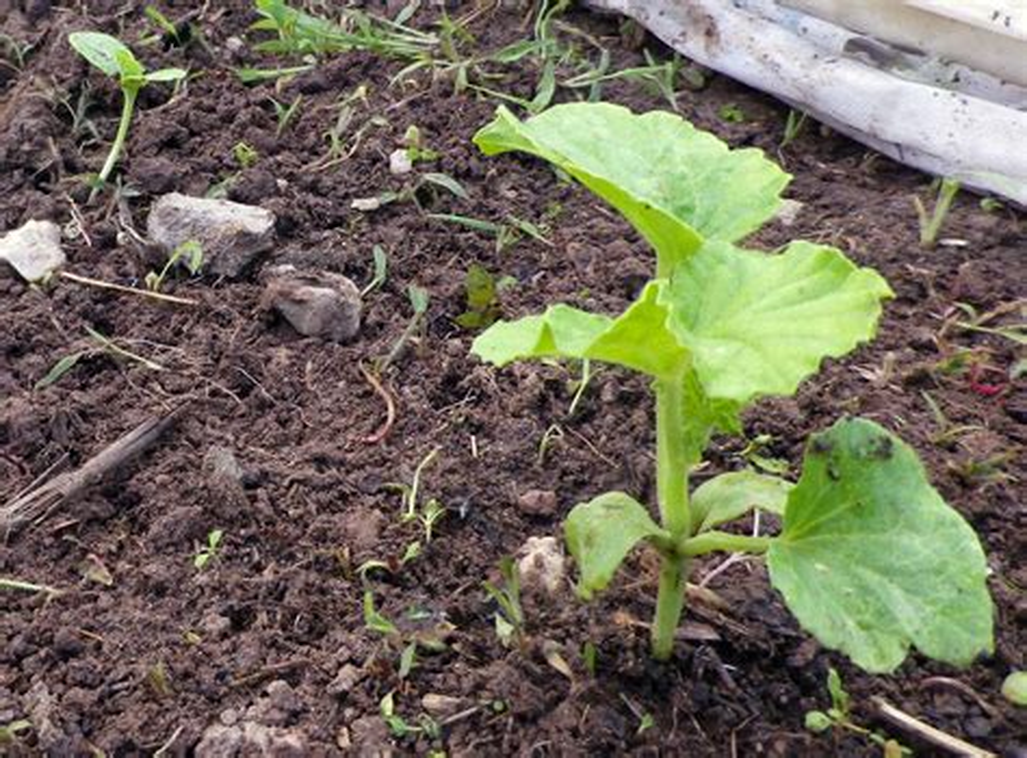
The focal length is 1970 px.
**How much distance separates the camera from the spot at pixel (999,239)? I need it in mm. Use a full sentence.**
The spot at pixel (999,239) lies at roughly 837 mm from the camera.

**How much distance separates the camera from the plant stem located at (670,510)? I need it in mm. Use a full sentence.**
The plant stem located at (670,510) lies at roughly 621 mm from the camera.

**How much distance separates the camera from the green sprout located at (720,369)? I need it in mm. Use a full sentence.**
The green sprout located at (720,369) lies at roughly 545 mm from the camera.

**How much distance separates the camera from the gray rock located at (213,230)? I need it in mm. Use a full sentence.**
The gray rock located at (213,230) lies at roughly 852 mm from the camera.

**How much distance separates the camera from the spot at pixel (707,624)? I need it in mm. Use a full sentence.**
The spot at pixel (707,624) lies at roughly 661 mm from the camera.

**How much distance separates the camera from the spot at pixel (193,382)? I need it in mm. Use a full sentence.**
The spot at pixel (193,382) lies at roughly 791 mm from the camera.

